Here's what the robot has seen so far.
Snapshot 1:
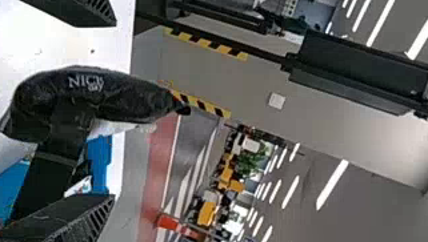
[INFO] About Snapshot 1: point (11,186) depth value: 0.44m
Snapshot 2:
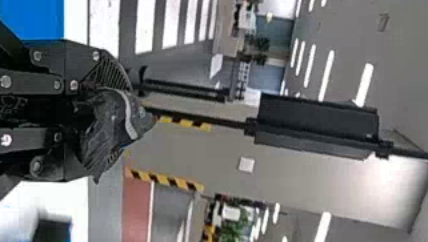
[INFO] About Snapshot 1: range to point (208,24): 2.76m
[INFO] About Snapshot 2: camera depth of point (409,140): 2.75m
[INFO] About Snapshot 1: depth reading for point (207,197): 8.74m
